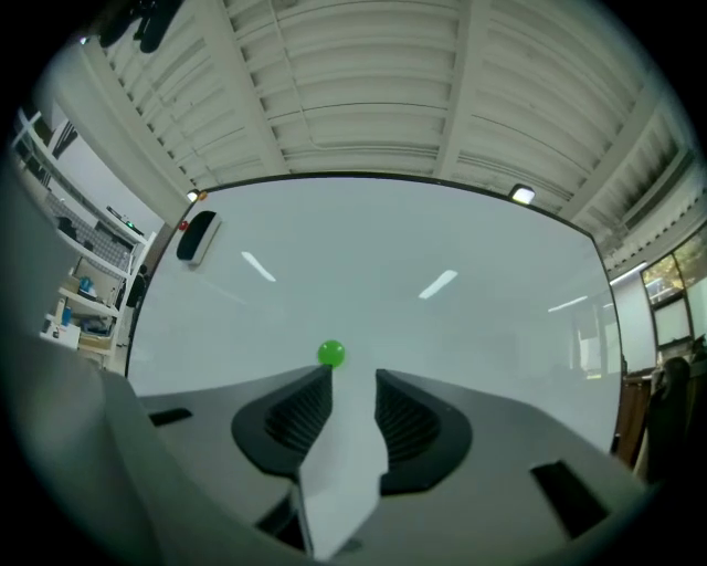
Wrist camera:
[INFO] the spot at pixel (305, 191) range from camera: 12 inches
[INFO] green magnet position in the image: (329, 355)
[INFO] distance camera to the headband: not in this picture
